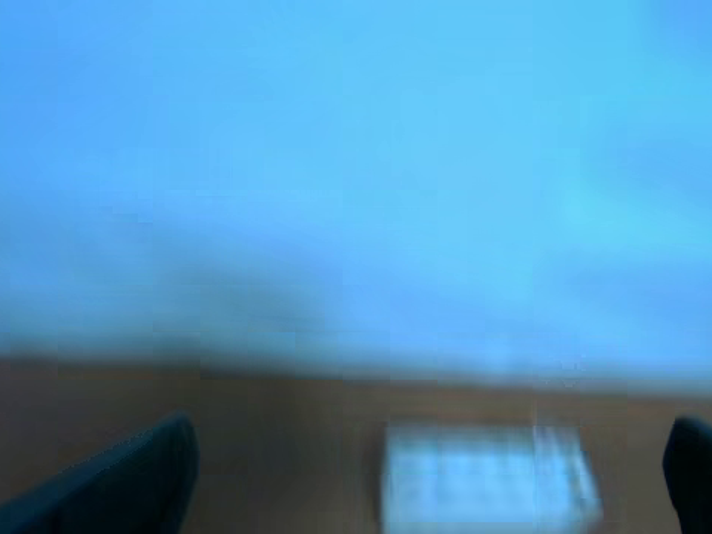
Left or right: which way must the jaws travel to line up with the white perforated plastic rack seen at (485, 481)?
Right
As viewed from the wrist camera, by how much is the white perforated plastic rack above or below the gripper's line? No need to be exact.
Down: 28 centimeters
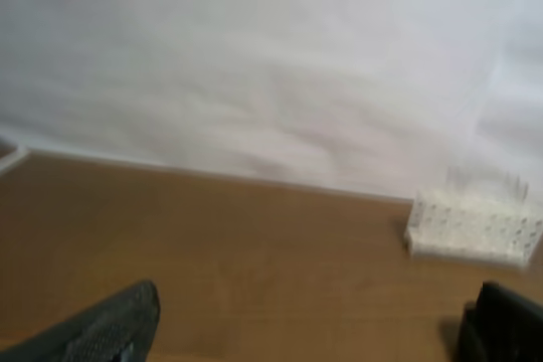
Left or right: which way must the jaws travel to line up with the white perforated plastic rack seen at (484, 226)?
Right
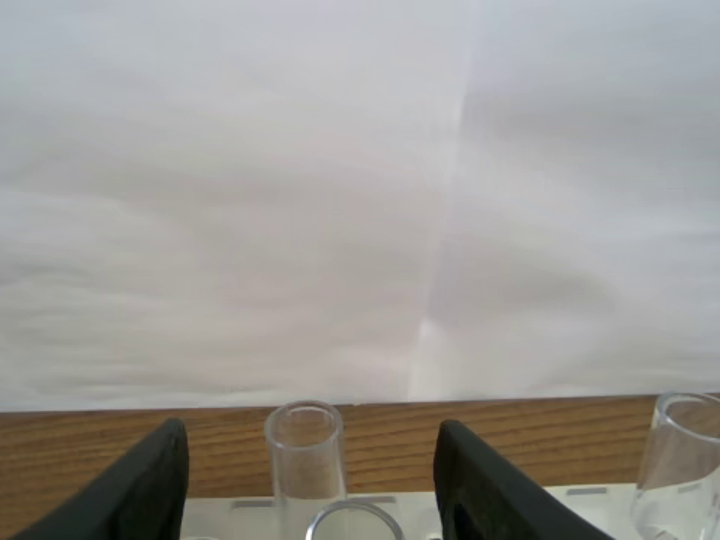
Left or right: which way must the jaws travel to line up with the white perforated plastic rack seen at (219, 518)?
Left
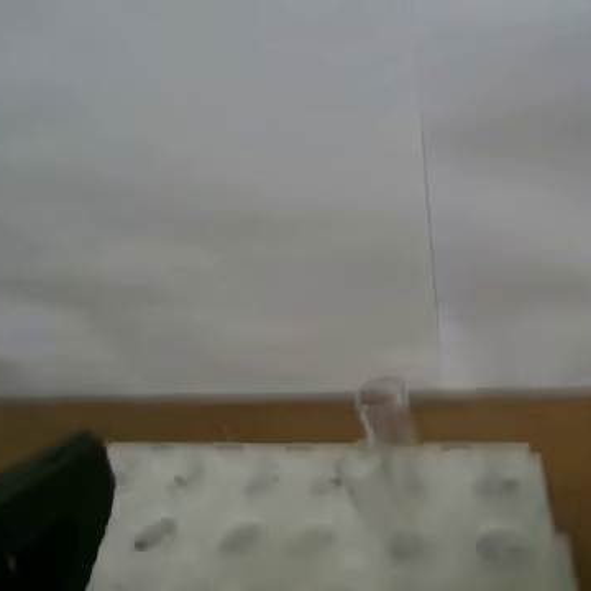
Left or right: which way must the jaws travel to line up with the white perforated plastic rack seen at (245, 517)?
Left
